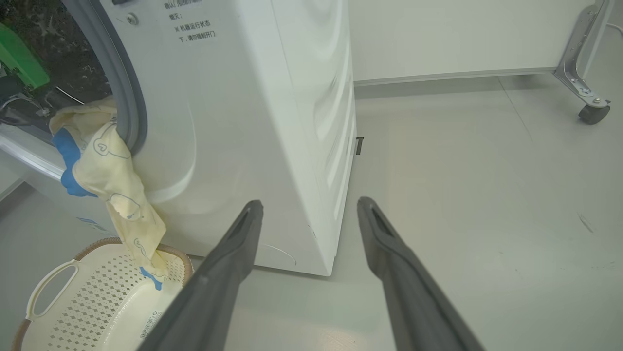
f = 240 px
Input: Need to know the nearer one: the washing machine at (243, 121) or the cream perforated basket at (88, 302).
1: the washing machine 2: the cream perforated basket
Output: 1
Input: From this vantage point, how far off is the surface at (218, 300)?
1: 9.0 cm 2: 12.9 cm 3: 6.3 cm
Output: 3
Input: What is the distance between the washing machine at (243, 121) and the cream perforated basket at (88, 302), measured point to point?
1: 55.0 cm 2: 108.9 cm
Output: 1
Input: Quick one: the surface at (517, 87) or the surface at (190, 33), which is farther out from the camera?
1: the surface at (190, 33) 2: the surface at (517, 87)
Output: 2
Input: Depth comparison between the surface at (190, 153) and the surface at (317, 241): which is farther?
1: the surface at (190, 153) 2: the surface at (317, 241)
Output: 2
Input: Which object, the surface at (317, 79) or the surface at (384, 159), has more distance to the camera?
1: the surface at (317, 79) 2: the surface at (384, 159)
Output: 2
